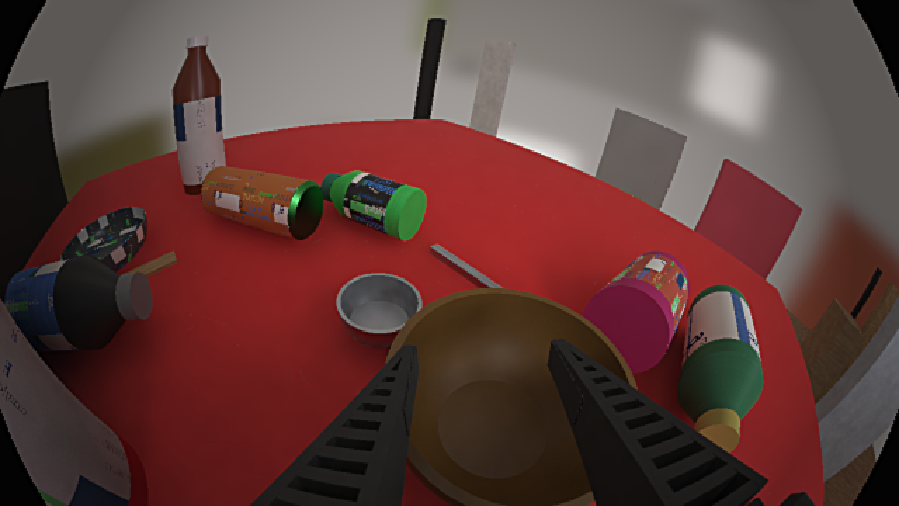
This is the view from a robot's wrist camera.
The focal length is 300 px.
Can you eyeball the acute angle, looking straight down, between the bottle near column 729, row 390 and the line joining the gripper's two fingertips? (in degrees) about 46°
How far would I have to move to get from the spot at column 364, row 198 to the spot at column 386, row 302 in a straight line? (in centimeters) about 10 cm
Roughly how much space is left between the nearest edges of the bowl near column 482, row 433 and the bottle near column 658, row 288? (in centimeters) about 4 cm
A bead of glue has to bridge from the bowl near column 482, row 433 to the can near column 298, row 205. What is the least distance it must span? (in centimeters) about 15 cm
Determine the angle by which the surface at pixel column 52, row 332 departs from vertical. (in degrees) about 8°
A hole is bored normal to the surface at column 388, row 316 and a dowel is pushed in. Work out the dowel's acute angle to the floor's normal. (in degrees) about 0°
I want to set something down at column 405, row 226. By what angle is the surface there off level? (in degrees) about 90°
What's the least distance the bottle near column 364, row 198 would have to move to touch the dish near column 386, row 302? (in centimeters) about 6 cm
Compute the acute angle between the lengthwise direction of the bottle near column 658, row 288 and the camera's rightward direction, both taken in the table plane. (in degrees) about 38°
